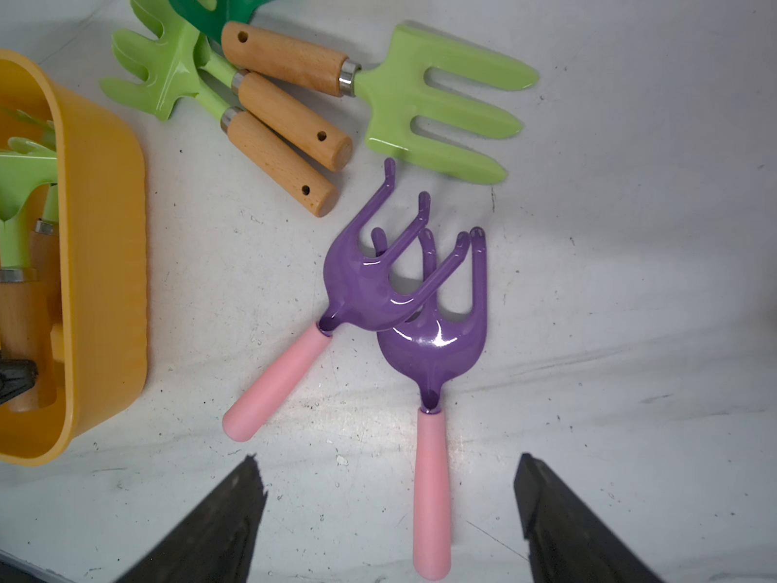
* **left/right shift for the purple rake near 432,344 (cm; positive means left):** -2.4
* **axial distance tip to the purple rake near 432,344 (cm):** 10.9
